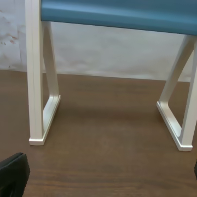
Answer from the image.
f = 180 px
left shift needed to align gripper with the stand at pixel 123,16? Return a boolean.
False
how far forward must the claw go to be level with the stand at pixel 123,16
About 9.1 inches
